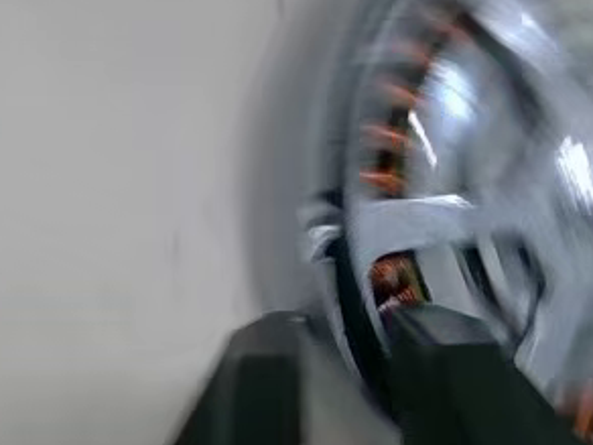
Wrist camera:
Report the depth value at the spot at column 581, row 64. -> Close to 12.2 cm.
i need the depth for the spot at column 425, row 252 -> That's 11.1 cm.
What is the depth value of the spot at column 234, row 236? -> The spot at column 234, row 236 sits about 11.5 cm away.
Tell me how far into the scene the spot at column 522, row 307 sits, measured from the camera. -> About 11.5 cm from the camera.
Which one is closer up, the spot at column 228, row 66 or the spot at column 405, row 387? -> The closer one is the spot at column 405, row 387.
Say whether the spot at column 13, row 385 is located less than 24 cm from the camera that shot this. (Y/N) -> Y
In the actual world, the spot at column 228, row 66 is how far from the spot at column 425, row 252? -> 3.8 cm
